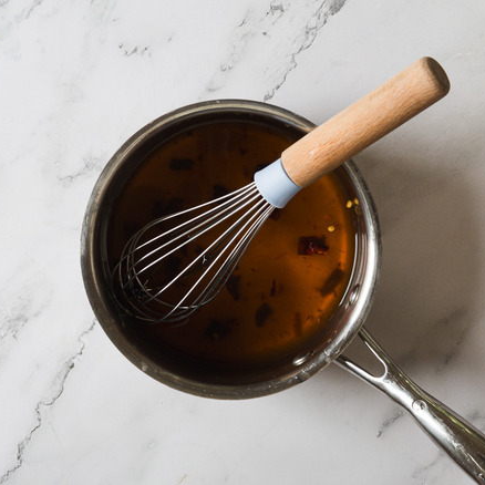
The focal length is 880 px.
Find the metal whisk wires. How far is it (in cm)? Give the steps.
Location: (202, 267)
Opposite edges: (123, 307), (262, 197)
Apparent size = √((262 − 123)² + (307 − 197)²) = 177 px
Actual size ≈ 11.5 cm
Distance from the camera = focal length × actual size / apparent size = 880 × 11.5 / 177 = 57.2 cm
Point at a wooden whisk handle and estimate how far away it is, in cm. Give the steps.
Location: (364, 122)
Opposite edges: (287, 173), (442, 69)
Apparent size = √((442 − 287)² + (173 − 69)²) = 187 px
Actual size ≈ 9.6 cm
Distance from the camera = focal length × actual size / apparent size = 880 × 9.6 / 187 = 45.2 cm
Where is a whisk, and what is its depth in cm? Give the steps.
Location: (255, 204)
Opposite edges: (122, 307), (441, 68)
Apparent size = √((441 − 122)² + (307 − 68)²) = 399 px
Actual size ≈ 25.2 cm
Distance from the camera = focal length × actual size / apparent size = 880 × 25.2 / 399 = 55.6 cm
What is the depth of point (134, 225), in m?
0.564
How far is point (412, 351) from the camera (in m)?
0.618
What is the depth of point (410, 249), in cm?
61.3
